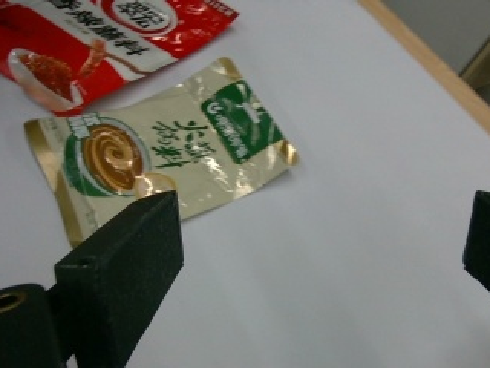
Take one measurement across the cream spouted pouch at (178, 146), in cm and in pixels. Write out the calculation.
True size ≈ 17.4 cm
Edge pixels: (53, 187), (271, 116)
Size in pixels = √((271 - 53)² + (187 - 116)²) = 229 px
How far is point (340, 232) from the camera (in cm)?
27.9
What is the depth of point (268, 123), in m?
0.294
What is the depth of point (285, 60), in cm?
38.3
